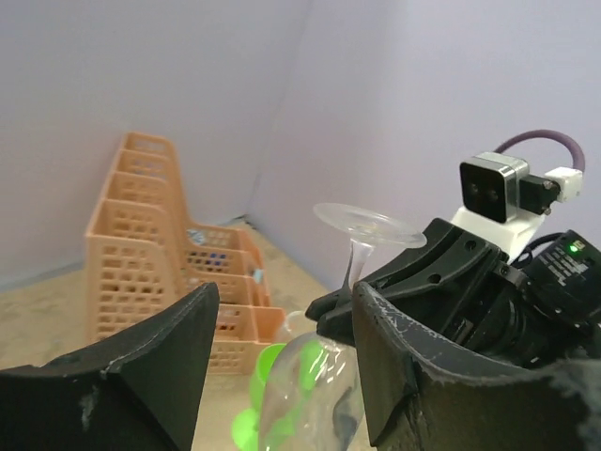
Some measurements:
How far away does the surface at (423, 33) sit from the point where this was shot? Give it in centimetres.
Approx. 70.0 cm
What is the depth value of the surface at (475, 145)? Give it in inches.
Approx. 27.1 in
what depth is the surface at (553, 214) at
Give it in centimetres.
Approx. 64.7 cm
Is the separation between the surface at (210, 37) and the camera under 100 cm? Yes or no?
Yes
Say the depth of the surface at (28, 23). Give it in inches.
Approx. 18.8 in
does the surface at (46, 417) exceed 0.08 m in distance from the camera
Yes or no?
No
